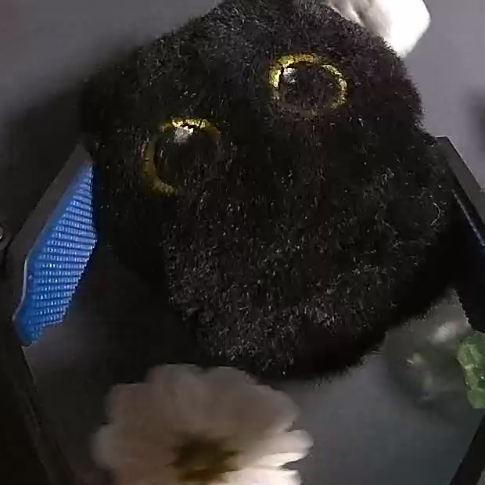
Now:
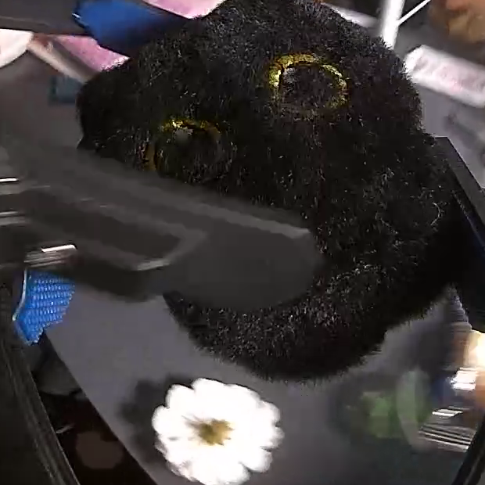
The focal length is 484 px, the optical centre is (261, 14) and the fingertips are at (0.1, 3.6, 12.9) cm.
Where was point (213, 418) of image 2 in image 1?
[189, 434]
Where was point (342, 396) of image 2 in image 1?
[395, 352]
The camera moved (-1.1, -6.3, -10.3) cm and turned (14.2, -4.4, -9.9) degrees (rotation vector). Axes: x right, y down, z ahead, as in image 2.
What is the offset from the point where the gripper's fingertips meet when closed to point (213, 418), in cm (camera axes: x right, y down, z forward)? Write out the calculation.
In image 1: (189, 434)
Lens distortion: too large to triangulate
Depth by eye ~ 16.6 cm
Right of the camera ~ -2.2 cm
Down from the camera ~ 18.8 cm
Offset = (right, down, depth) - fingertips = (-2.2, 18.8, 16.6) - (0.1, 3.6, 12.9) = (-2.3, 15.2, 3.7) cm
Would the fingertips close on that exact spot? no
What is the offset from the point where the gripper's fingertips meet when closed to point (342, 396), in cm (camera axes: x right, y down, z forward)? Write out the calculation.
In image 1: (395, 352)
Lens distortion: too large to triangulate
Depth by eye ~ 19.3 cm
Right of the camera ~ 4.2 cm
Down from the camera ~ 20.1 cm
Offset = (right, down, depth) - fingertips = (4.2, 20.1, 19.3) - (0.1, 3.6, 12.9) = (4.1, 16.5, 6.4) cm
Would the fingertips close on that exact spot? no
